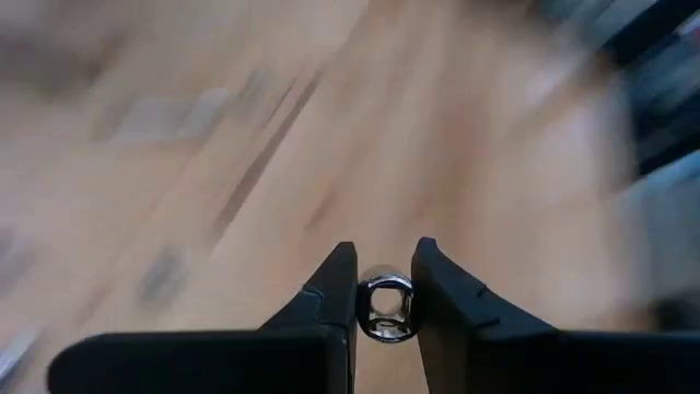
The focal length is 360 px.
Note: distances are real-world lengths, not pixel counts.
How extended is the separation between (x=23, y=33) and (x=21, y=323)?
0.617 feet

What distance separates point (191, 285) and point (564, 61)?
1.830 feet

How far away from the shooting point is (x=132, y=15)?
0.267m

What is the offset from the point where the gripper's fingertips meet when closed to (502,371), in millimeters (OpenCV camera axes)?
(11, 4, -61)

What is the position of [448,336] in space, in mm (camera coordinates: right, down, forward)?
(18, 26, 67)

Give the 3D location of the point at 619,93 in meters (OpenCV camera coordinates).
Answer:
(0.400, -0.160, 0.525)

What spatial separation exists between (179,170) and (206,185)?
0.019 meters

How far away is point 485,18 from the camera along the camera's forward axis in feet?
1.556

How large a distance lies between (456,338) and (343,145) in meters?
0.235

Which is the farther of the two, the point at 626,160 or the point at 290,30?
the point at 626,160

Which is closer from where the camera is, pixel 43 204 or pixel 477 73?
pixel 43 204

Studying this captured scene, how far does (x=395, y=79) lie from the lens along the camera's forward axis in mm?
347

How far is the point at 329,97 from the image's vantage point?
0.303m

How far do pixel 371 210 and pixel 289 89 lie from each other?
122mm

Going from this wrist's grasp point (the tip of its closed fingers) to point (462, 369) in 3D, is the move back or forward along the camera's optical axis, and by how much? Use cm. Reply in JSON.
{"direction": "back", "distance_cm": 4.8}

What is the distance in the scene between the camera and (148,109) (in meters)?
0.236

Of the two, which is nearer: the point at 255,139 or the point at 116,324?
the point at 116,324

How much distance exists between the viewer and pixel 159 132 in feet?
0.761

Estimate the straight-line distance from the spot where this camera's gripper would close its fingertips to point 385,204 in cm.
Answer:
16.6

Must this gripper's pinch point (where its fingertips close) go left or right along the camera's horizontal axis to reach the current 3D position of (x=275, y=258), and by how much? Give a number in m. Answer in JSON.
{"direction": "left", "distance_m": 0.059}

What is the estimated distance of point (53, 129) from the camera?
20.9 centimetres

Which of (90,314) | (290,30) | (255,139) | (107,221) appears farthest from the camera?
(290,30)

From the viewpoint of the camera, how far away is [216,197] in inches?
8.93

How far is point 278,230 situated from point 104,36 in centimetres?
18.8

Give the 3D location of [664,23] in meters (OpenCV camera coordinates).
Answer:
(0.432, -0.245, 0.486)

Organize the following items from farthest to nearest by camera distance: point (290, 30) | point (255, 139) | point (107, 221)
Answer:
point (290, 30), point (255, 139), point (107, 221)

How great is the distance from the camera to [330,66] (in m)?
0.321
